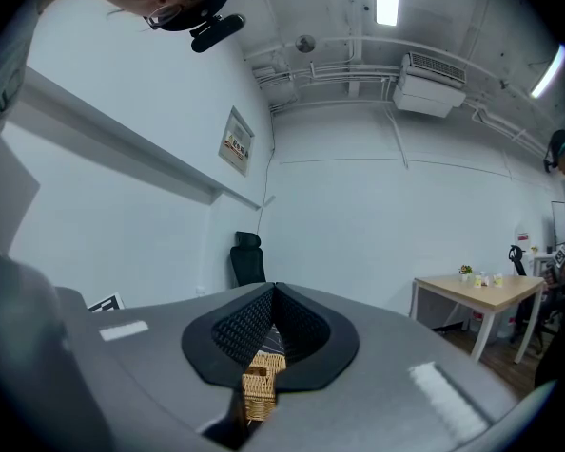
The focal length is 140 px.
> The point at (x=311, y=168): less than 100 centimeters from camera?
No
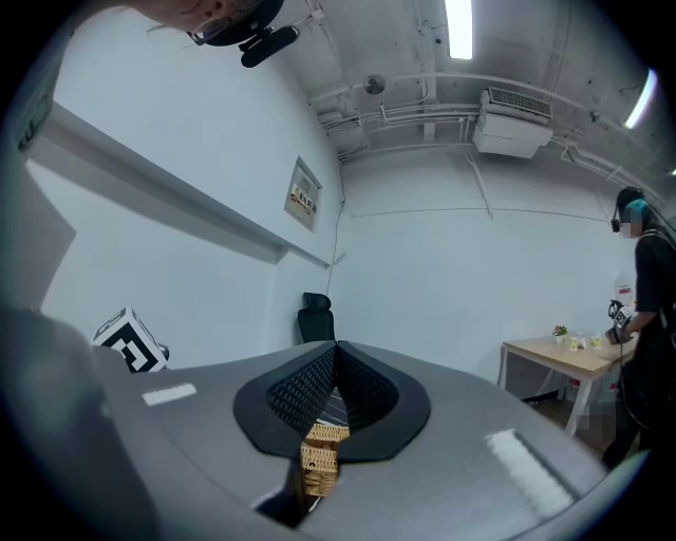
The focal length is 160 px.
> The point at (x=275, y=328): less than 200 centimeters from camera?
Yes
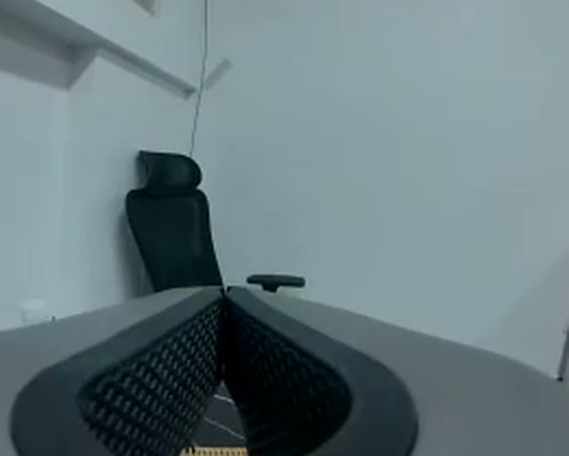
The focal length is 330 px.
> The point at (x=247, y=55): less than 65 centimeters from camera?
No
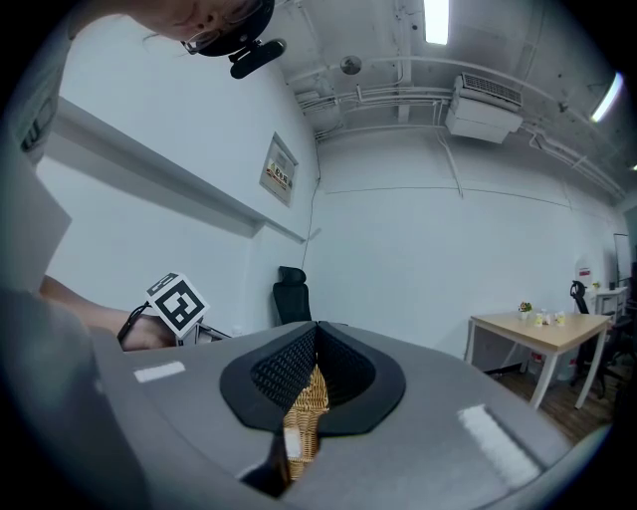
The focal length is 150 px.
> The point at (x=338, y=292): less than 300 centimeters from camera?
Yes
